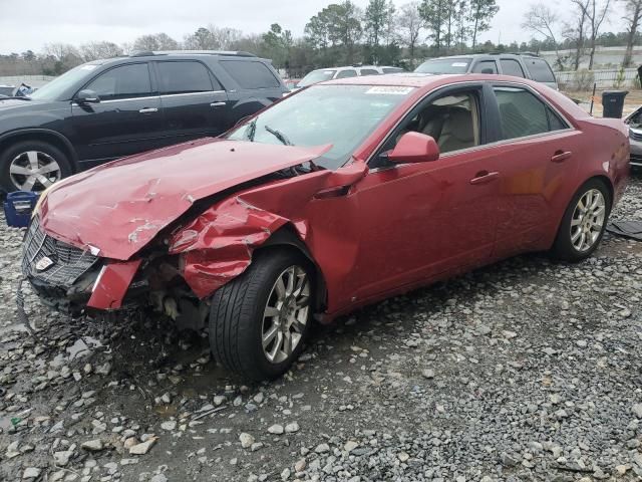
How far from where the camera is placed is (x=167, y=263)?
2.69 m

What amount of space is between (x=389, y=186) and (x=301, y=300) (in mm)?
868

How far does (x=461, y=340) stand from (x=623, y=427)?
102 cm

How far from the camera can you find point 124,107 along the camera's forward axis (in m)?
7.13

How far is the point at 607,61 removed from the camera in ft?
193

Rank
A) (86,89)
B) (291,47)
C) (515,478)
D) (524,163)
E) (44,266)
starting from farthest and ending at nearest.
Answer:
(291,47), (86,89), (524,163), (44,266), (515,478)

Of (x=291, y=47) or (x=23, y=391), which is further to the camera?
(x=291, y=47)

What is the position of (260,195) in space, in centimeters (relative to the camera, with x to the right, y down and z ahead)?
(-30, -23, 274)

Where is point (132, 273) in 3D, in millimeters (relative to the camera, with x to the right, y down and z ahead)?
(-870, 151, 2529)

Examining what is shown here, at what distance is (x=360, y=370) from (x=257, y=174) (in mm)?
1247

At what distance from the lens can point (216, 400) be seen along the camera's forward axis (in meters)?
2.85

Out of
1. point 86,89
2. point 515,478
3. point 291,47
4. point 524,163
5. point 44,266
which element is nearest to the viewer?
point 515,478

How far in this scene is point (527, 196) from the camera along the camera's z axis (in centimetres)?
410

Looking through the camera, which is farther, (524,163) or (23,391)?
(524,163)

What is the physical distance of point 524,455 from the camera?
2.48m

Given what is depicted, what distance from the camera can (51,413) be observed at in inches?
109

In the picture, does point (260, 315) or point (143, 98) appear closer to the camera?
point (260, 315)

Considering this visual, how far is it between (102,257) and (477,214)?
2.46m

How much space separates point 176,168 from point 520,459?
229 cm

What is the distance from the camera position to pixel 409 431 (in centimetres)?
262

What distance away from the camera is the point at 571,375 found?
3092 mm

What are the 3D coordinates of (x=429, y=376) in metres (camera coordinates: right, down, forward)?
(0.61, 0.76, 3.06)

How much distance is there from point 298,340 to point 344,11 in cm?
5255
